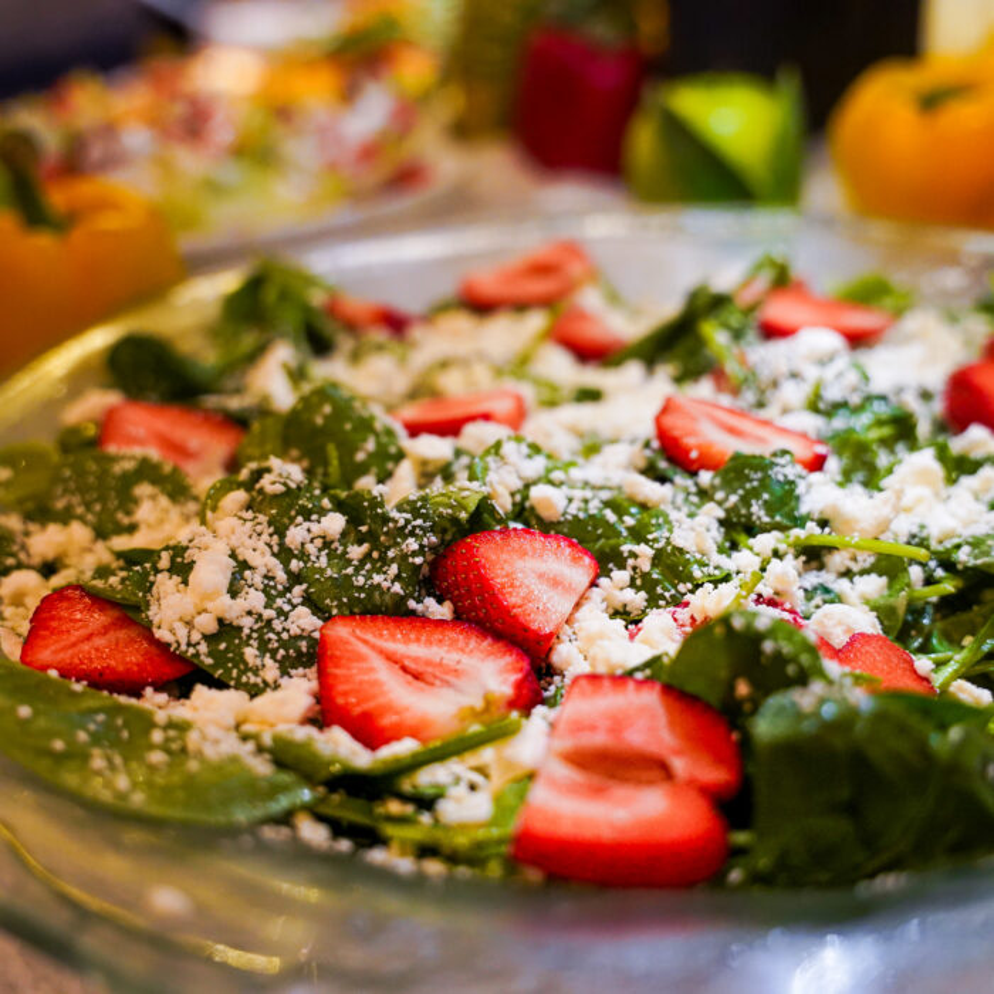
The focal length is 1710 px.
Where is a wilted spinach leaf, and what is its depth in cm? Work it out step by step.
Pixel: (389, 767)
Endpoints: (261, 747), (517, 730)
Span in the image = √((517 - 261)² + (747 - 730)²) = 257 px
Actual span ≈ 3.9 cm
Distance from the camera = focal length × actual span / span in the image = 1710 × 3.9 / 257 = 25.9 cm
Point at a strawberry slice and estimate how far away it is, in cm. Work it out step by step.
Pixel: (631, 787)
Endpoints: (548, 872), (707, 707)
Span in the image = √((707 - 548)² + (872 - 707)²) = 229 px
Actual span ≈ 3.3 cm
Distance from the camera = focal length × actual span / span in the image = 1710 × 3.3 / 229 = 24.6 cm
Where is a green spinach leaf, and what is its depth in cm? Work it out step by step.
Pixel: (740, 662)
Endpoints: (649, 673), (817, 651)
Span in the image = √((817 - 649)² + (673 - 651)²) = 169 px
Actual span ≈ 2.5 cm
Distance from the camera = focal length × actual span / span in the image = 1710 × 2.5 / 169 = 25.3 cm
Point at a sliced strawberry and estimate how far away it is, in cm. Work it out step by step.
Pixel: (418, 678)
Endpoints: (318, 675), (537, 680)
Span in the image = √((537 - 318)² + (680 - 675)²) = 219 px
Actual span ≈ 3.5 cm
Distance from the camera = focal length × actual span / span in the image = 1710 × 3.5 / 219 = 27.3 cm
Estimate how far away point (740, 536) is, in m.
0.309
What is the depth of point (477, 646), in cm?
27.7
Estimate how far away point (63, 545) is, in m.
0.330
